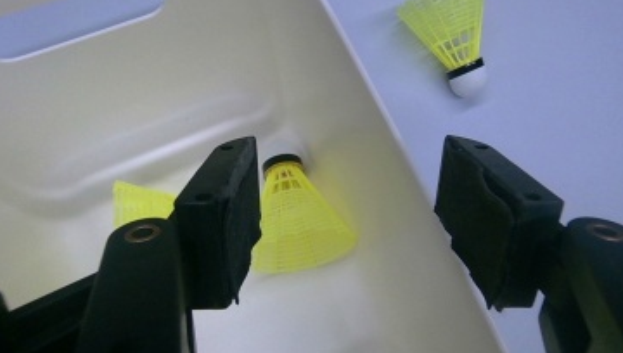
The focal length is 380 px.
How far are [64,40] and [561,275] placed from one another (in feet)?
0.701

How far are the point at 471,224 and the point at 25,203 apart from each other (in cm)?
26.5

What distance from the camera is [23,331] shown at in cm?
6.4

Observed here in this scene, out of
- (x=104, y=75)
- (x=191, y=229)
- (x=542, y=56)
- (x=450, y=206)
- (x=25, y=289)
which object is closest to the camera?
(x=191, y=229)

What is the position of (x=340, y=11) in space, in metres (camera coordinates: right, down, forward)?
(0.023, -0.130, 0.295)

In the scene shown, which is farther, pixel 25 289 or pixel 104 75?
pixel 25 289

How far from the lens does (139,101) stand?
0.783 ft

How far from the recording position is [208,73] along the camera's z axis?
241 mm

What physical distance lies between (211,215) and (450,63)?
9.54 inches

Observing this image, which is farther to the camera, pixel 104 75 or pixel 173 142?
pixel 173 142

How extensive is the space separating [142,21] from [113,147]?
0.326 ft

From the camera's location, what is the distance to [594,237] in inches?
2.65

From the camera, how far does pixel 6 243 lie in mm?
235

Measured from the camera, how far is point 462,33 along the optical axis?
0.258 metres

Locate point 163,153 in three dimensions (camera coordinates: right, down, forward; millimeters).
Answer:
(-100, -16, 256)

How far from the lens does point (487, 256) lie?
84mm

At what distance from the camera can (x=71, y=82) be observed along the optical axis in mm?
202

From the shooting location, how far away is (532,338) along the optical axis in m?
0.249

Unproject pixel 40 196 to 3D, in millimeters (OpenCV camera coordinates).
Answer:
(-171, 13, 242)

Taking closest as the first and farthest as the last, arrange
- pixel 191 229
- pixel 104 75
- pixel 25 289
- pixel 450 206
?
pixel 191 229, pixel 450 206, pixel 104 75, pixel 25 289

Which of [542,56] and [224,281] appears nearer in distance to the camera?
[224,281]

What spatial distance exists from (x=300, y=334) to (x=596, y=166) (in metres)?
0.255

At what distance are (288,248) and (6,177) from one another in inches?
6.75
